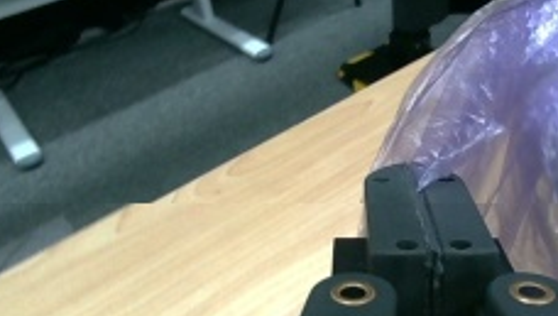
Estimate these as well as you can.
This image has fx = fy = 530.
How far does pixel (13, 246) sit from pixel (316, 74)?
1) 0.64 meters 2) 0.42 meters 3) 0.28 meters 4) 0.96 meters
4) 0.96 meters
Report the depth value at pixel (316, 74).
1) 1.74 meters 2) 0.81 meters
1) 1.74 meters
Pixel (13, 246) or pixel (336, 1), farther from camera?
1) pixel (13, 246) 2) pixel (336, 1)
2) pixel (336, 1)
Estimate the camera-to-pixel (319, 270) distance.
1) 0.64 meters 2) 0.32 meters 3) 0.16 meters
2) 0.32 meters
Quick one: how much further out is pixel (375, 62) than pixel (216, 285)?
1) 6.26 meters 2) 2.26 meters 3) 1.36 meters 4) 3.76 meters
3) 1.36 meters
